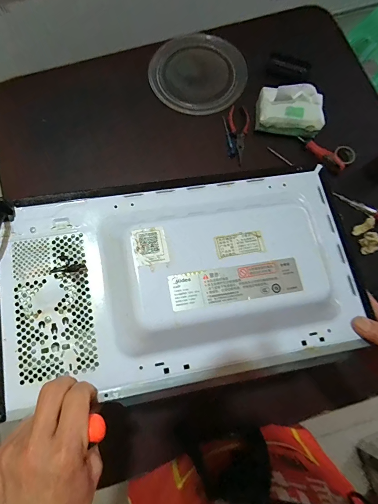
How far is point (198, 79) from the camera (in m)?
0.77
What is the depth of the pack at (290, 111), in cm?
69.5
